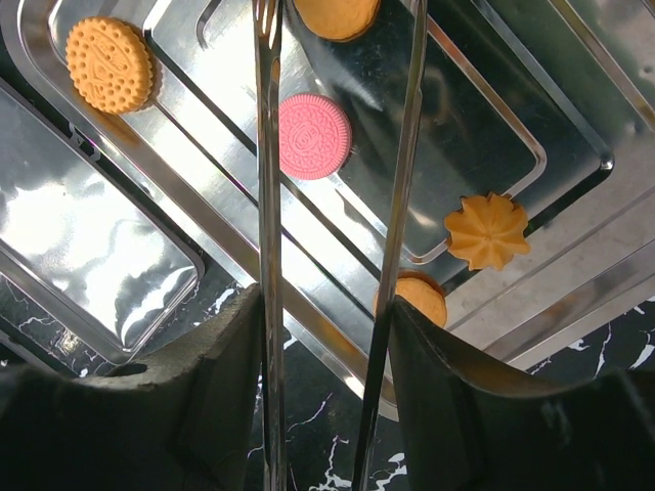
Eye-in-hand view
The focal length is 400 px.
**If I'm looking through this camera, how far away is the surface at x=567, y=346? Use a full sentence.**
The surface at x=567, y=346 has a depth from the camera of 9.2 in.

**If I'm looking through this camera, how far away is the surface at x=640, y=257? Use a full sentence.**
The surface at x=640, y=257 has a depth from the camera of 8.1 in.

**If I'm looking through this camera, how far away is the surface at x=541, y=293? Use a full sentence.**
The surface at x=541, y=293 has a depth from the camera of 8.8 in.

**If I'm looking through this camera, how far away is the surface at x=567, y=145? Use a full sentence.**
The surface at x=567, y=145 has a depth from the camera of 7.7 in.

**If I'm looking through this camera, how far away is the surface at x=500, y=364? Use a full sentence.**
The surface at x=500, y=364 has a depth from the camera of 3.2 in.

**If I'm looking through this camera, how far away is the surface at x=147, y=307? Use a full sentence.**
The surface at x=147, y=307 has a depth from the camera of 11.0 in.

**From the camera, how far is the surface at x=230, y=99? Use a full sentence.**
In camera coordinates, the surface at x=230, y=99 has a depth of 8.6 in.

